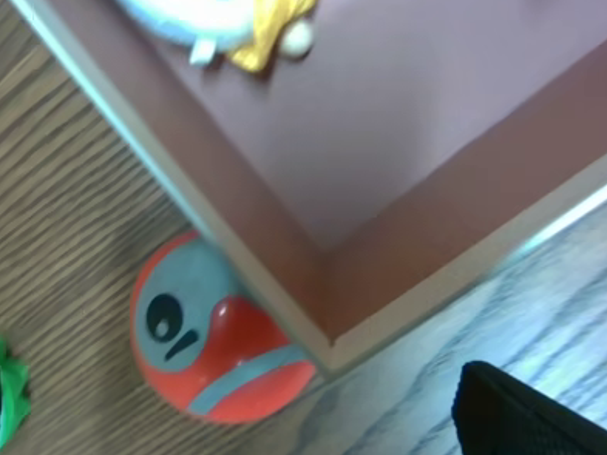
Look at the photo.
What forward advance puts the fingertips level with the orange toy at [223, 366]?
0.9 inches along the approach axis.

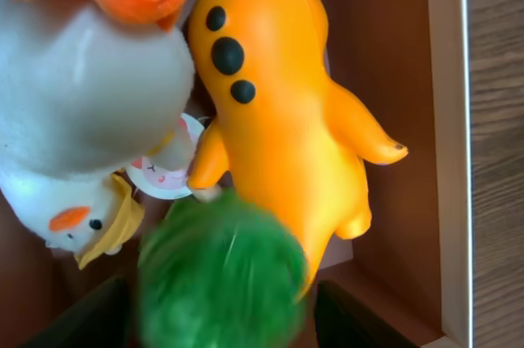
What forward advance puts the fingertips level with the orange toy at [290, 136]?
2.3 inches along the approach axis.

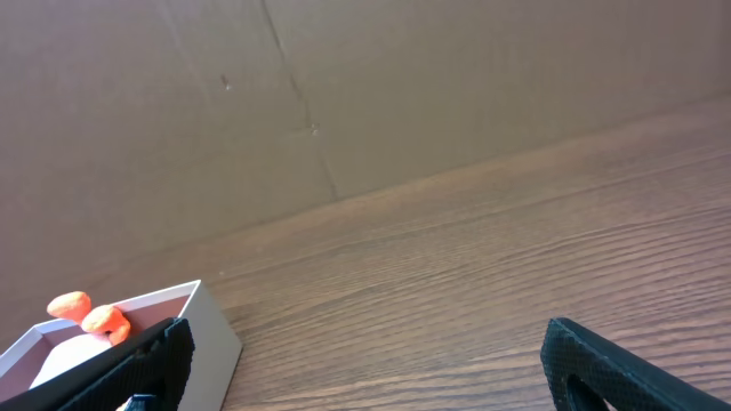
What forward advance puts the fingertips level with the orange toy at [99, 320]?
7.5 inches along the approach axis.

